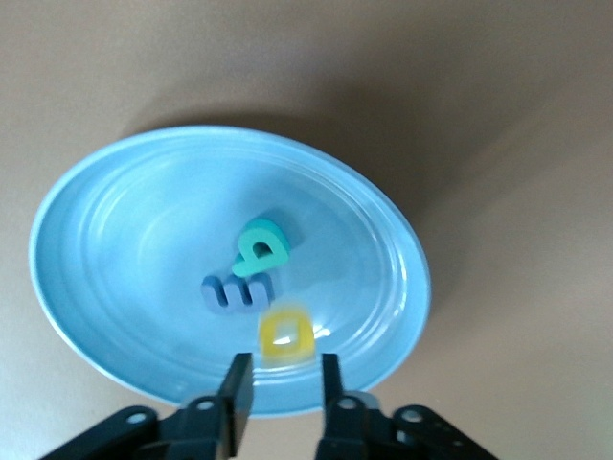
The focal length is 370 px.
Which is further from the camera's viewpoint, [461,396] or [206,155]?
[461,396]

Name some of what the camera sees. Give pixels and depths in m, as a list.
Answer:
- blue plate (115, 230): 0.183 m

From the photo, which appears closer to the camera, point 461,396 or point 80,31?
point 80,31

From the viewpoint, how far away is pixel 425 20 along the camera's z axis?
0.138 meters

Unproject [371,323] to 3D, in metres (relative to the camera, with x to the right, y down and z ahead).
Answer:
(0.035, 0.050, 0.210)

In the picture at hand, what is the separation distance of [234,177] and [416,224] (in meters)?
0.093

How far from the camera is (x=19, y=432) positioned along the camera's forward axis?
0.999 feet

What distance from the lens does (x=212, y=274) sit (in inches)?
7.86

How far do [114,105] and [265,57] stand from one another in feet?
0.224

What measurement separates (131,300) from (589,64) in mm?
245

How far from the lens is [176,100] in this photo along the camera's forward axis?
15.5cm

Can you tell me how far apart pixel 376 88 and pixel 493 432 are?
0.950 ft

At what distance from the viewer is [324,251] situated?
188 mm

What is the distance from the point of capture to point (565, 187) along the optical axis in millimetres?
176

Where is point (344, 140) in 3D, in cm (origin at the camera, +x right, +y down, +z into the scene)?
(1.5, -4.1, 16.4)

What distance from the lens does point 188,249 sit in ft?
0.624

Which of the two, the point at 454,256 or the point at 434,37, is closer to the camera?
the point at 434,37

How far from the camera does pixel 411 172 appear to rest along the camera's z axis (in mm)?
172
